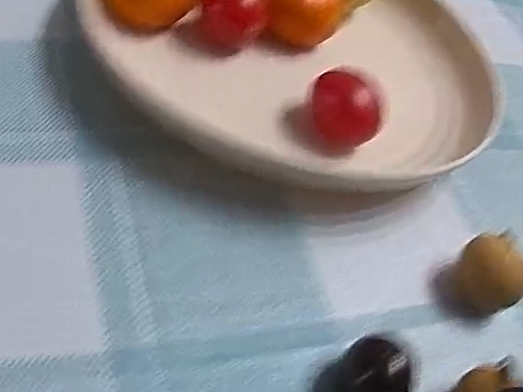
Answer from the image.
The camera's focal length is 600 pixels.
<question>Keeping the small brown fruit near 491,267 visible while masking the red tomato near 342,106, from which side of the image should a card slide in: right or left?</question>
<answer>Left.</answer>
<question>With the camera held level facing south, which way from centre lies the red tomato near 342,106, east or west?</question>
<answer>West.</answer>
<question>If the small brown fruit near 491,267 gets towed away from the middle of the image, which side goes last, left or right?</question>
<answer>Left.</answer>
